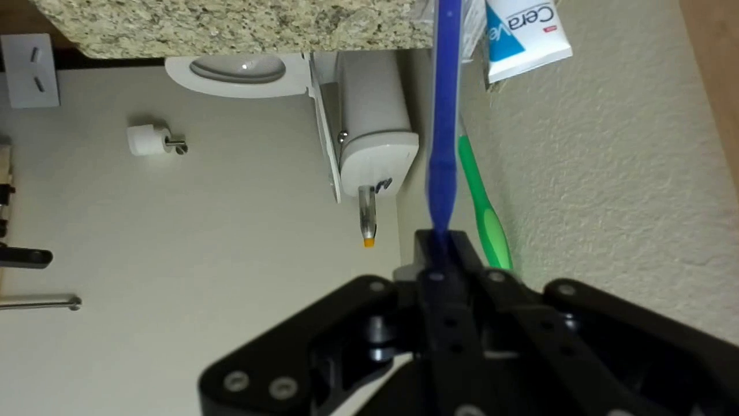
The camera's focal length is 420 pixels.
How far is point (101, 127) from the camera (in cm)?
179.3
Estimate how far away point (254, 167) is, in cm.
177.3
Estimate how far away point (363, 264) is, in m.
1.701
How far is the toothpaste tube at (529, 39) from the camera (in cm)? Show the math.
True size ≈ 5.5 cm
Opposite edges: (489, 41), (566, 39)
Apparent size = √((566 - 489)² + (41 - 39)²) = 77 px
Depth = focal length · true size / apparent size = 420 · 5.5 / 77 = 30.0 cm
